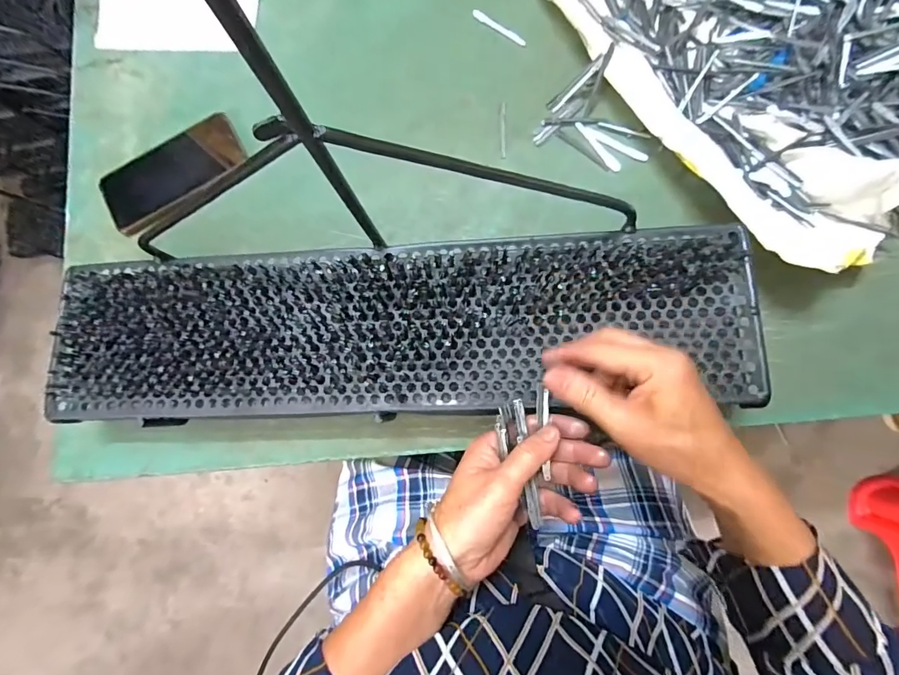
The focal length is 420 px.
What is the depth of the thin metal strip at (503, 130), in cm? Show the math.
Edges: (502, 102), (503, 159)
True span ≈ 5.9 cm
Span in the image = sqrt((503 - 502)^2 + (159 - 102)^2) = 57 px
Distance = focal length * true span / span in the image = 420 * 5.9 / 57 = 43.5 cm
